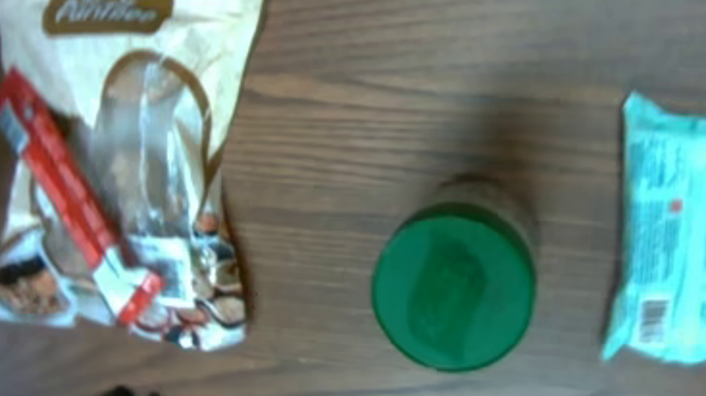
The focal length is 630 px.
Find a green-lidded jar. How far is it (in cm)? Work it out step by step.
Pixel: (456, 264)
Edge pixels: (405, 221), (521, 337)
Apparent size = √((521 - 405)² + (337 - 221)²) = 164 px
True size ≈ 6.5 cm
Distance from the camera = focal length · true size / apparent size = 630 · 6.5 / 164 = 25.0 cm
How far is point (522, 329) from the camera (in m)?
0.246
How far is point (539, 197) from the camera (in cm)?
31.7
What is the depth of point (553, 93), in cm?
30.7
